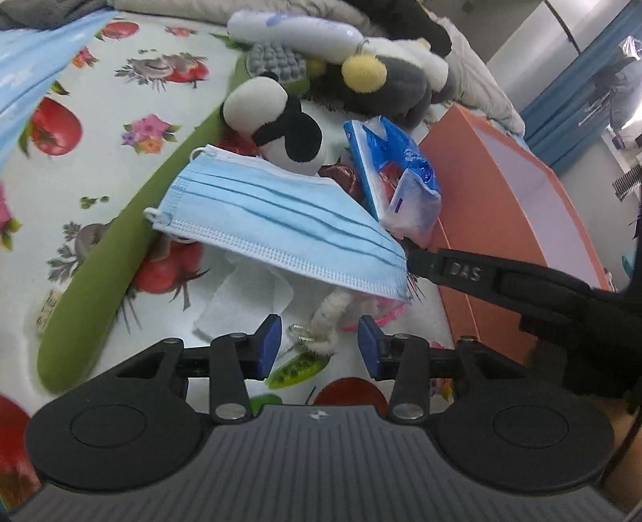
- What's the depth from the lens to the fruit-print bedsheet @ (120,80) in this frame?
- 24.9cm
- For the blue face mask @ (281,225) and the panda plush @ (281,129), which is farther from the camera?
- the panda plush
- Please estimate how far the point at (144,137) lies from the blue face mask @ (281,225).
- 17.3cm
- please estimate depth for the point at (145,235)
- 18.0cm
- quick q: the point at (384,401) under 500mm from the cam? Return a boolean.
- true
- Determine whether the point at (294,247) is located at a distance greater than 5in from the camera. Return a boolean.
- true
